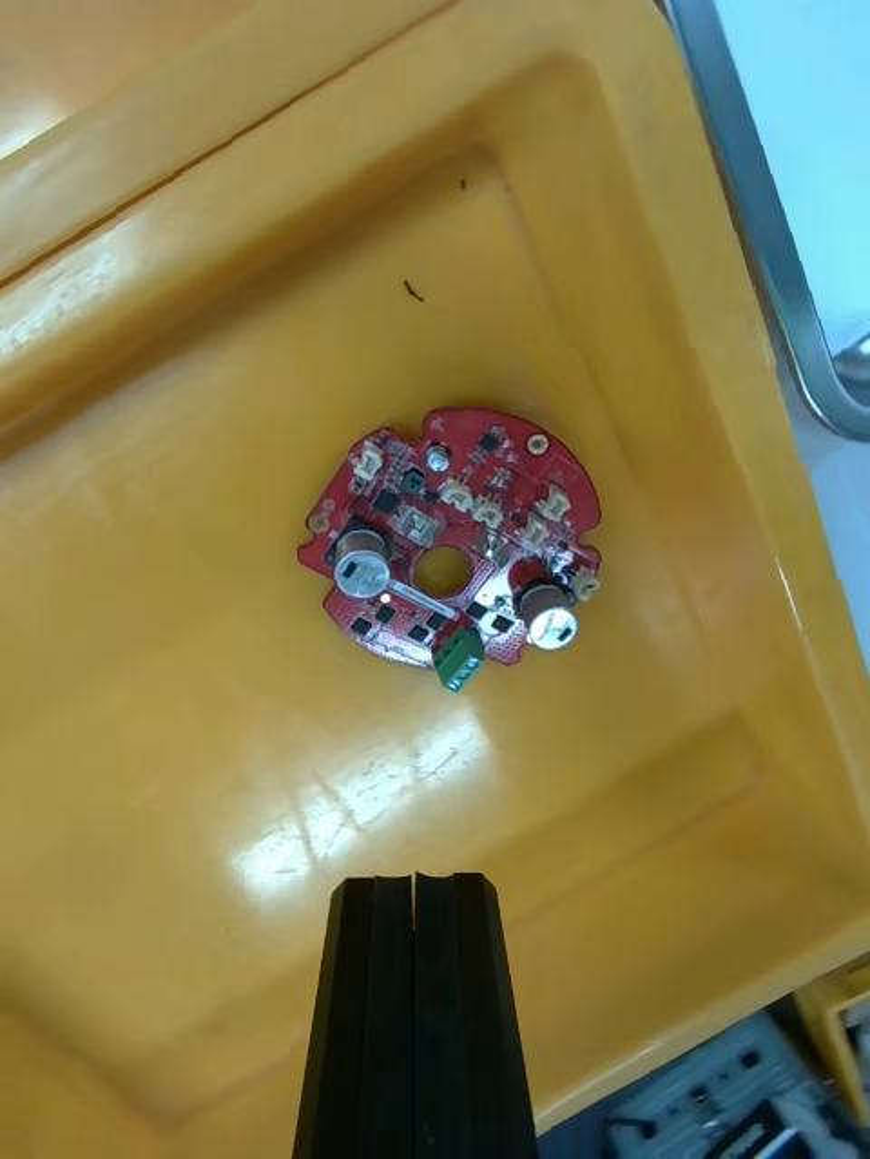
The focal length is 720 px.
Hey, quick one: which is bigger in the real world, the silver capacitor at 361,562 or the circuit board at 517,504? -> The circuit board.
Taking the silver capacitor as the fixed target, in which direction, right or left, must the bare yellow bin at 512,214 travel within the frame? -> Left.
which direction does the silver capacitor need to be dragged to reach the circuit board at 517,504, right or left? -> Right.
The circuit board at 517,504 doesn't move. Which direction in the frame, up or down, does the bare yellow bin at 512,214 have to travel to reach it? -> Down.
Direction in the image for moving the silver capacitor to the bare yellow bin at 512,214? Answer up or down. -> Up.
